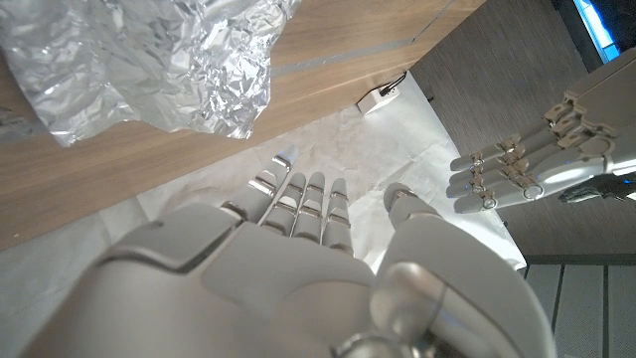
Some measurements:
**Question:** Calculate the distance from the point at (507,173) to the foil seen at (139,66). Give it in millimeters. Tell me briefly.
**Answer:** It's about 322 mm.

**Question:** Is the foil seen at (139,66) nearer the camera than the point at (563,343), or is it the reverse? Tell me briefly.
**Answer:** The foil seen at (139,66) is closer to the camera.

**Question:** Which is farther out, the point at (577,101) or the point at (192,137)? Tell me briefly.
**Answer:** The more distant is the point at (192,137).

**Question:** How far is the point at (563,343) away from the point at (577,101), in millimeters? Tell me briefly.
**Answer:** Around 1953 mm, point to point.

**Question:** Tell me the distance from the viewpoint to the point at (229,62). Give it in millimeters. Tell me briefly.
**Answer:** Approximately 211 mm.

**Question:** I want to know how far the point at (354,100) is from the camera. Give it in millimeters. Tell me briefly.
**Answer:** About 686 mm.

